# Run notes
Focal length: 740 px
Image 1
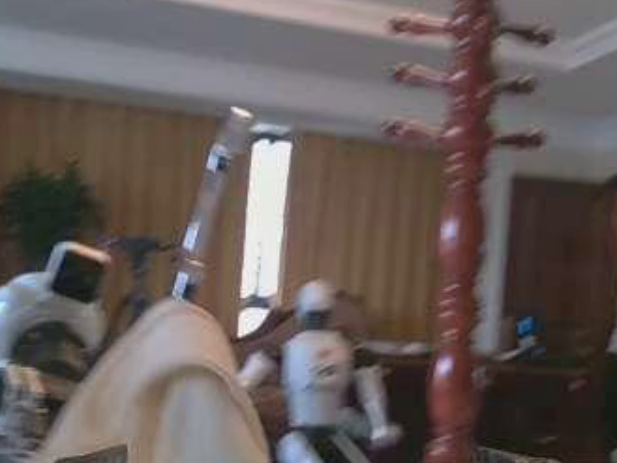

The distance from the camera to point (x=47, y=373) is 0.5 m.
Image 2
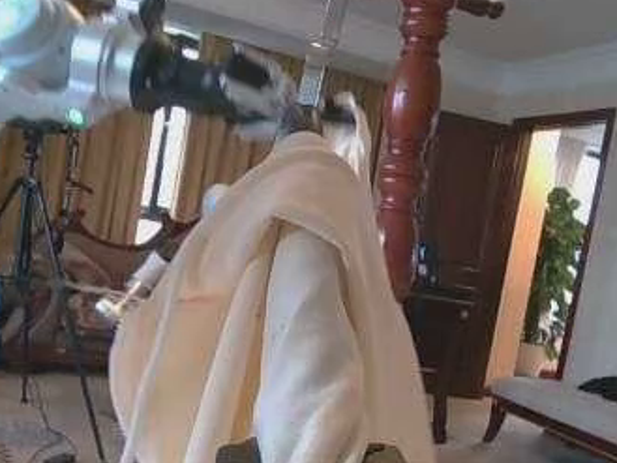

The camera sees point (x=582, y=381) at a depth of 4.6 m.
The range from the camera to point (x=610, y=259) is 4.6 m.
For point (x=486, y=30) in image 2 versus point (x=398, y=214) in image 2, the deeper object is point (x=486, y=30) in image 2.
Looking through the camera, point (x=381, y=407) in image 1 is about 3.2 m away.
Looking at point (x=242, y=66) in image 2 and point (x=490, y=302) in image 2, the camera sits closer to point (x=242, y=66) in image 2.
